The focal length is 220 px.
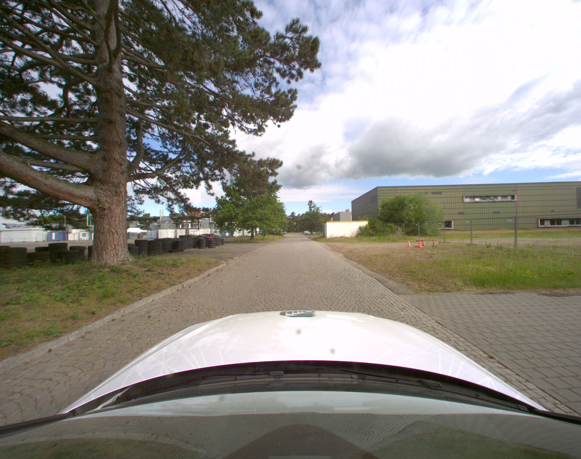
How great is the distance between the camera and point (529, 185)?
45.6 meters

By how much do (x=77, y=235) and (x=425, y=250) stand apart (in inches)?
3786

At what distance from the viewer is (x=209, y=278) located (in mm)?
7495

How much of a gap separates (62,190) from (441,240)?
2747 centimetres

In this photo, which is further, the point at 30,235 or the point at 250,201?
the point at 30,235

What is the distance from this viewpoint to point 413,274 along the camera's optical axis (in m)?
7.16

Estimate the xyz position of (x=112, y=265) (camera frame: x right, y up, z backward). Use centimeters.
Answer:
(-580, -117, -694)

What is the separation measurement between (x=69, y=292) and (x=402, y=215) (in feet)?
107

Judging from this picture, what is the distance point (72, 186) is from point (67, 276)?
2.64 metres

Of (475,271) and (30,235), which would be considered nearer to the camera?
(475,271)

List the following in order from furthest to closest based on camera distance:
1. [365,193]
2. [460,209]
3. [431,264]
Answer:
[365,193] → [460,209] → [431,264]

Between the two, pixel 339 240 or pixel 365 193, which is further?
pixel 365 193

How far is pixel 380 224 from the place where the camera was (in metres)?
31.3

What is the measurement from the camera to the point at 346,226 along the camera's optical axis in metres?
32.2

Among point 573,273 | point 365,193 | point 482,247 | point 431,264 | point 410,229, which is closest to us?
point 573,273

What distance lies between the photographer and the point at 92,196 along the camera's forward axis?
23.2 ft

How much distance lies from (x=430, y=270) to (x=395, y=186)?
141ft

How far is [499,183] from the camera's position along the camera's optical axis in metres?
45.6

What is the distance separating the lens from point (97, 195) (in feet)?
23.5

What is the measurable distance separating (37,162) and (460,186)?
58.5 metres

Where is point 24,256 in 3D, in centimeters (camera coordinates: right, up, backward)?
(-1201, -124, -965)

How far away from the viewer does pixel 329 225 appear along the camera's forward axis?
32209 mm

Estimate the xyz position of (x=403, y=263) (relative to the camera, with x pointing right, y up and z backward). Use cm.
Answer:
(470, -151, -935)
